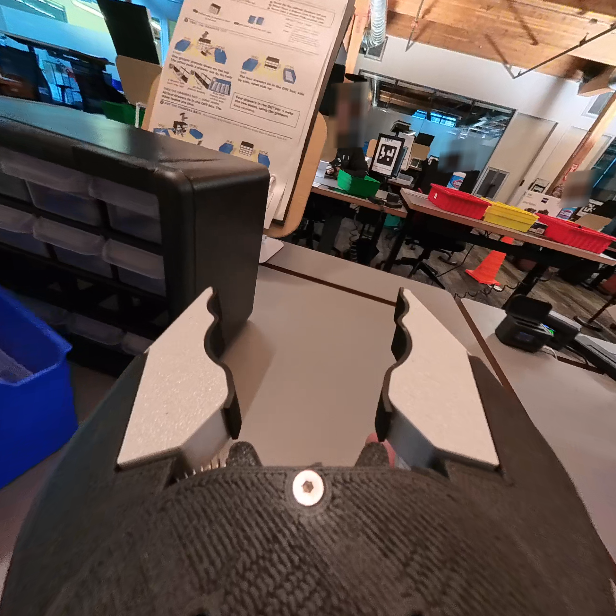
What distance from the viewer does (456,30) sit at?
4.70 metres

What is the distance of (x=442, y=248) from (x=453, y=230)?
617 mm

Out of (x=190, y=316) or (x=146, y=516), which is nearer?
(x=146, y=516)

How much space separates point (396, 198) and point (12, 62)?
13.319ft

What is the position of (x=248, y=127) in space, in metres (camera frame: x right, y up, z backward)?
(-0.107, 0.326, -0.467)

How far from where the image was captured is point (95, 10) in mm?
4547

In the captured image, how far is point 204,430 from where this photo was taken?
0.07 metres

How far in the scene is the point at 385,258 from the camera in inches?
115.87

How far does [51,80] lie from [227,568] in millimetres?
6038

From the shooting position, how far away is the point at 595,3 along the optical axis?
3337 millimetres

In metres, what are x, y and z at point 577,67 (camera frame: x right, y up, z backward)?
(5.013, 4.471, -4.798)

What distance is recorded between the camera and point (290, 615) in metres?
0.04

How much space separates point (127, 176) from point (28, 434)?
0.18m

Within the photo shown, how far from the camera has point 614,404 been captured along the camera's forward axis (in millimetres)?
444

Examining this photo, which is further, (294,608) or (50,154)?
(50,154)

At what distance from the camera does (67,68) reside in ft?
11.86

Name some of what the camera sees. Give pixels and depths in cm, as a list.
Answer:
- instruction board (240,76): 46.3 cm

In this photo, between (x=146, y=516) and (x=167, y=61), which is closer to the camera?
(x=146, y=516)
